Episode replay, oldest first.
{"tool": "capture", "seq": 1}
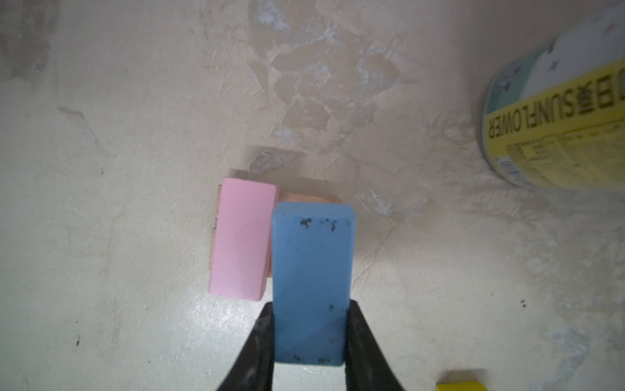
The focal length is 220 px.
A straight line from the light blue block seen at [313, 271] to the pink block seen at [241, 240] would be 55 mm long.
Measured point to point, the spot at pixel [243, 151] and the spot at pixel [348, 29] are 102 mm apart.
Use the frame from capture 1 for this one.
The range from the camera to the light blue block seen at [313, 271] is 78 mm.
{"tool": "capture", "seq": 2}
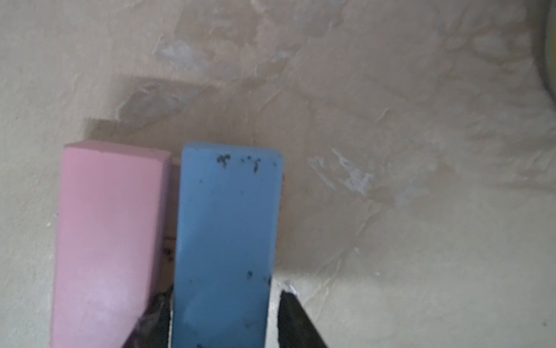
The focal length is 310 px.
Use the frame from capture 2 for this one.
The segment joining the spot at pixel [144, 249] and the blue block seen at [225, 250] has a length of 24 mm.
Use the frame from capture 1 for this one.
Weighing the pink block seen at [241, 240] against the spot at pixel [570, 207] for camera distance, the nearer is the pink block seen at [241, 240].
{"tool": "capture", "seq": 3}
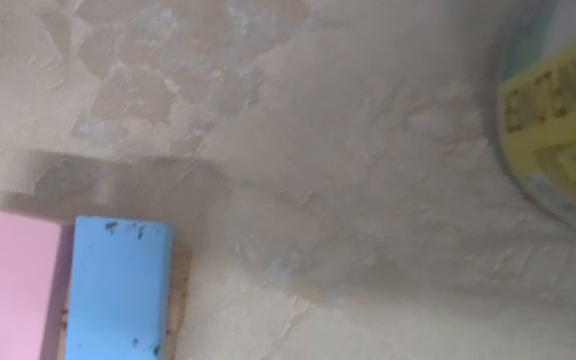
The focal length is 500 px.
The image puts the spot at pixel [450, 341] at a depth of 179 mm.
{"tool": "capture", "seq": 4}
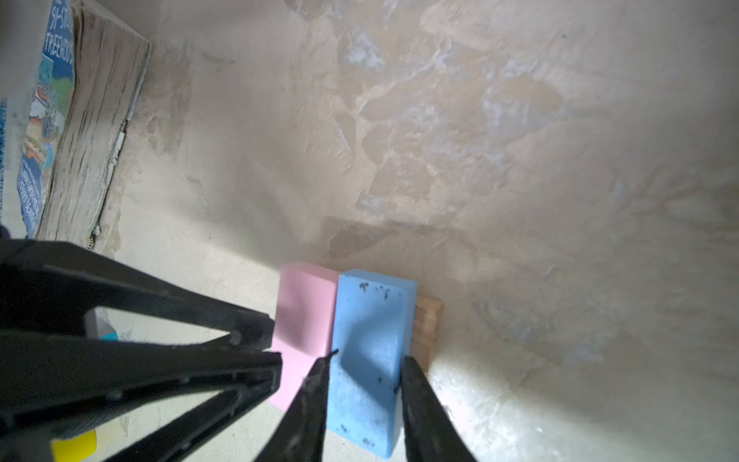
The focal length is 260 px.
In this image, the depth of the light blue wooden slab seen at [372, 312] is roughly 97 mm.
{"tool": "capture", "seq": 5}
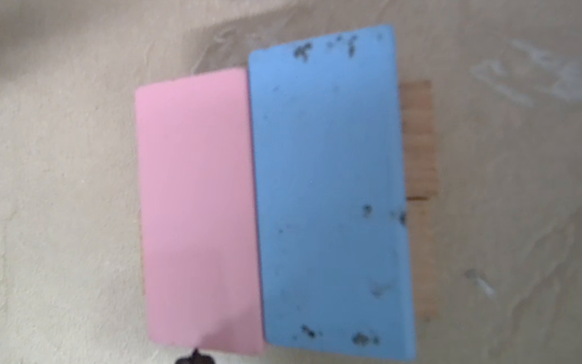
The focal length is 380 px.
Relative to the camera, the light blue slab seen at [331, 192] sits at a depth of 82 mm.
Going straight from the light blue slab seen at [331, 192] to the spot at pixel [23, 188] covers 121 mm.
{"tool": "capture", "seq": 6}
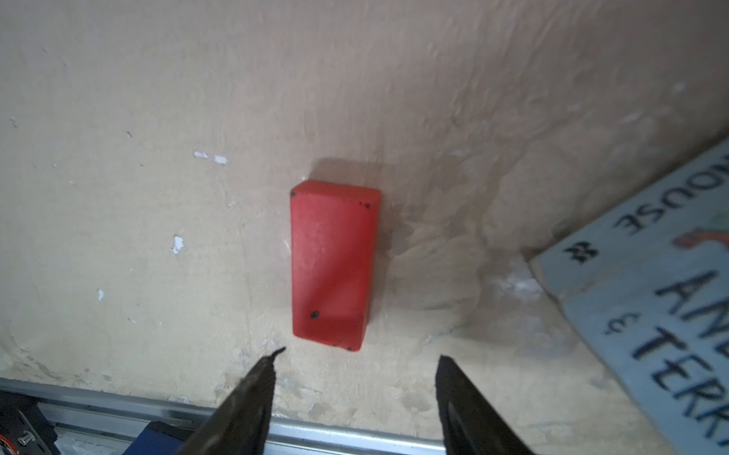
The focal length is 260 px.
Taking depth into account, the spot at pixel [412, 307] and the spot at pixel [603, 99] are 87 mm apart.
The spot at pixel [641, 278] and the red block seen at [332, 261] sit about 84 mm from each other.
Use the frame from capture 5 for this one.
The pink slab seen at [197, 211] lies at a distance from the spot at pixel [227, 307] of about 21 mm.
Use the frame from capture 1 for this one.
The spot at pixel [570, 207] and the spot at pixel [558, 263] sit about 37 mm from each other.
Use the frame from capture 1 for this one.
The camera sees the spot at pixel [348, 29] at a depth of 143 mm.
